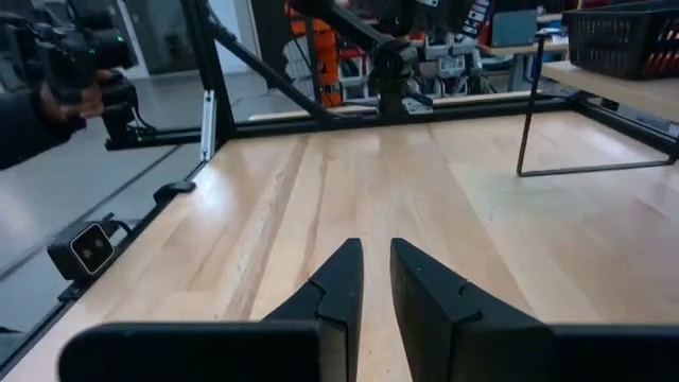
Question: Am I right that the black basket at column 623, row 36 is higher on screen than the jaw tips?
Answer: Yes.

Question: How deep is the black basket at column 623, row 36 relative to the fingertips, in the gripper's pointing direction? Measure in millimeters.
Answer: Around 215 millimeters forward.

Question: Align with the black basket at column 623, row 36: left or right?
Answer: Right, no doubt.

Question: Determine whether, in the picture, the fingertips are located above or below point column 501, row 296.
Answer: In the picture, the fingertips are above point column 501, row 296.

